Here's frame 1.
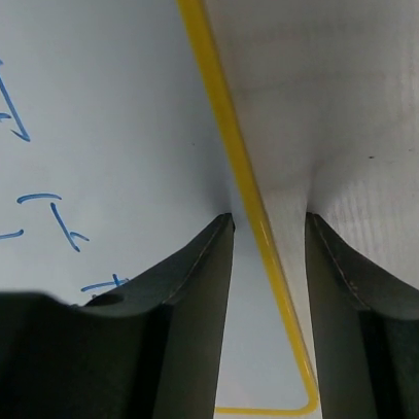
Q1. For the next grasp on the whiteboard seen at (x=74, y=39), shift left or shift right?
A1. Left

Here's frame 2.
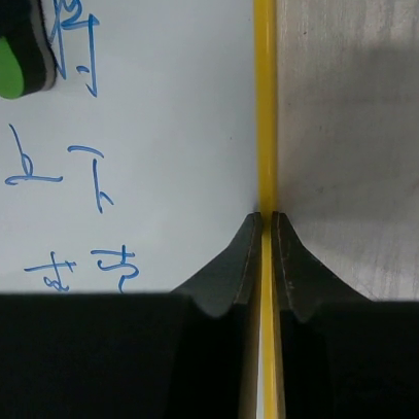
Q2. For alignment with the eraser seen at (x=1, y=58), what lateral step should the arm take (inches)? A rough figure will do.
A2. 4 in left

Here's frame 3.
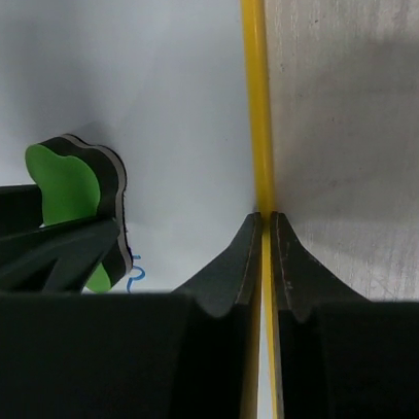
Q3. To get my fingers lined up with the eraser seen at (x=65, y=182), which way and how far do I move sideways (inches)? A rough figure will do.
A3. 3 in left

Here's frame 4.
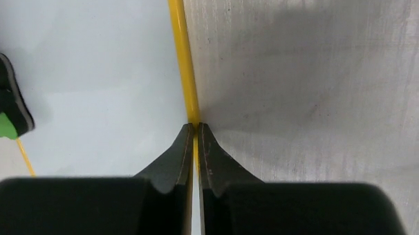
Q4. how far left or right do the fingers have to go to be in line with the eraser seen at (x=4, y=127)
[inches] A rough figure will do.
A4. 6 in left

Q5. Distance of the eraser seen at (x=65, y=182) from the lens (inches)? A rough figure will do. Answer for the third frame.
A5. 7 in

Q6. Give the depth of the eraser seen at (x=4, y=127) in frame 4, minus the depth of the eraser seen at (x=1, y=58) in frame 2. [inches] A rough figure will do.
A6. 3 in

